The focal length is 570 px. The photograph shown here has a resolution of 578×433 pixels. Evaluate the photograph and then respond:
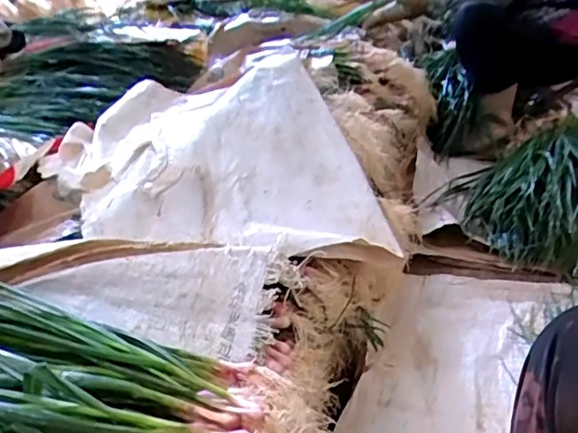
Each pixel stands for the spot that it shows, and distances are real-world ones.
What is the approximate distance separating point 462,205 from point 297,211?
0.55 m

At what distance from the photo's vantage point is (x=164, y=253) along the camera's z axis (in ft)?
2.14

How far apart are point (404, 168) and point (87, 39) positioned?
2.931 ft

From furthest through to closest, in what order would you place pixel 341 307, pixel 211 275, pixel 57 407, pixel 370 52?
pixel 370 52 → pixel 341 307 → pixel 211 275 → pixel 57 407

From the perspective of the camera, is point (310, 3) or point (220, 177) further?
point (310, 3)

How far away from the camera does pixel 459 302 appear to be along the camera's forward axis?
1.05m

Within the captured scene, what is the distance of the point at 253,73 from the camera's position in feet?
3.09

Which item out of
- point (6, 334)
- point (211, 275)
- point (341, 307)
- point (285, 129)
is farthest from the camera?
point (285, 129)

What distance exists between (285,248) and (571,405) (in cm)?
40.0

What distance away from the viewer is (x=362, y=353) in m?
0.86

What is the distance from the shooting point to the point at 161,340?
616 millimetres

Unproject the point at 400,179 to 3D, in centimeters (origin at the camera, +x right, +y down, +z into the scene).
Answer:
(25.8, -8.5, 130.6)

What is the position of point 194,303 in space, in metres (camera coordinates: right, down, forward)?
(-0.105, 0.098, 0.634)

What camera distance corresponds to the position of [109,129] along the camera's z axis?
2.908 ft

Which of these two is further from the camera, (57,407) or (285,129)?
(285,129)

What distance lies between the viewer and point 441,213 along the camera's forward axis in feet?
3.82

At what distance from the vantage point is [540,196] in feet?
3.61

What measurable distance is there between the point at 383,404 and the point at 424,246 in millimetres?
399

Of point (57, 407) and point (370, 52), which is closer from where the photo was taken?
point (57, 407)

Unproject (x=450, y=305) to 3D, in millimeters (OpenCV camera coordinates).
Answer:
(298, 165, 1046)

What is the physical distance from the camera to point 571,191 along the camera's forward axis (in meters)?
1.08

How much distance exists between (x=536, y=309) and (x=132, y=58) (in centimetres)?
106.9

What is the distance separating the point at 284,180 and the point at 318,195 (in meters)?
0.05
